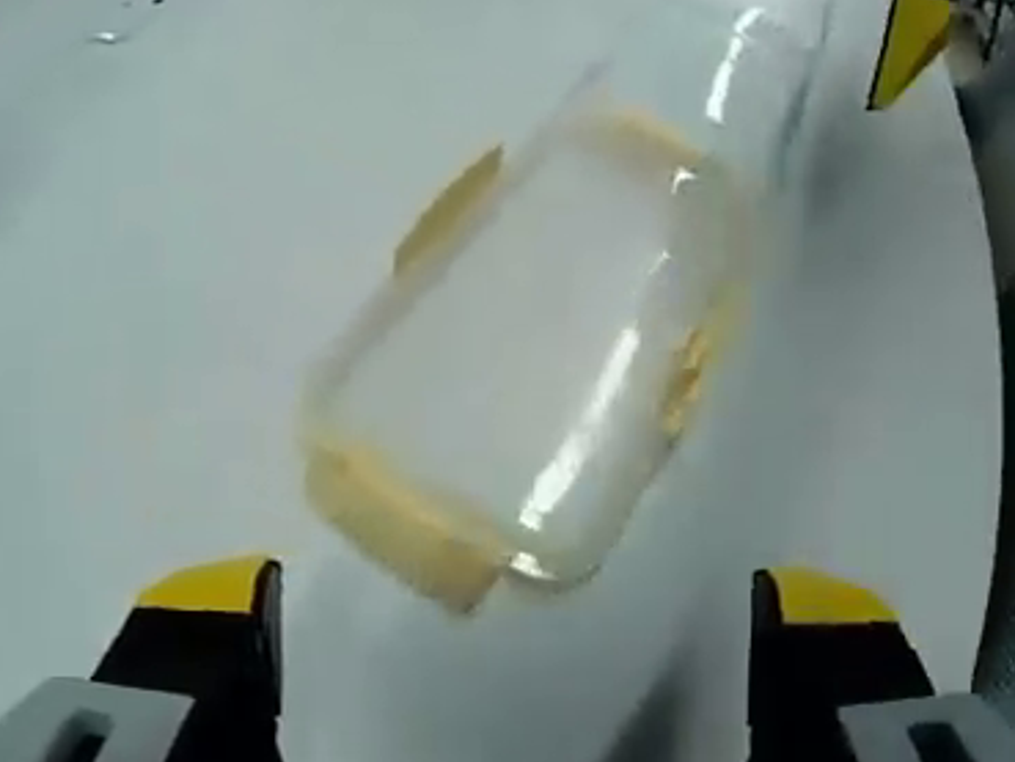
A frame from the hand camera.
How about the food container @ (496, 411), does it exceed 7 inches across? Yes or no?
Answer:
no
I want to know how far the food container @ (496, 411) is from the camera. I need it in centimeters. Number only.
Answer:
18.7
